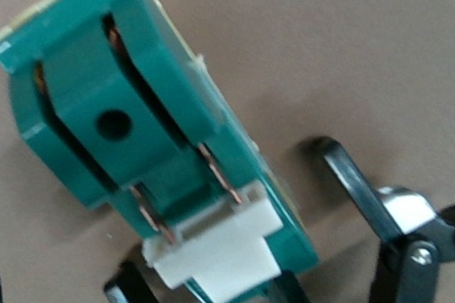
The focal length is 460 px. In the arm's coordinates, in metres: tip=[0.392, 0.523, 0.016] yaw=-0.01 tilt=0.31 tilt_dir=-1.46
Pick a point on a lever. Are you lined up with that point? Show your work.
Lever: pixel (218, 261)
Where the gripper would land: (136, 280)
Offset right in the picture ≈ 0.025 m
Offset up in the picture ≈ 0.031 m
Picture right, in the arm's axes = (cos(yaw), sin(yaw)) = (cos(-0.01), sin(-0.01)) = (1.000, -0.010)
Picture up, in the arm's axes = (-sin(yaw), cos(yaw)) = (0.010, 1.000)
Move = offset right × picture right + offset up × picture up = 0.025 × (1.000, -0.010) + 0.031 × (0.010, 1.000) = (0.025, 0.031) m
New position = tip + move = (0.392, 0.523) + (0.025, 0.031) = (0.417, 0.554) m
Length of the move = √(0.025² + 0.031²) = 0.040 m
Lined up (within 0.02 m)? 0.040 ≥ 0.02, so no
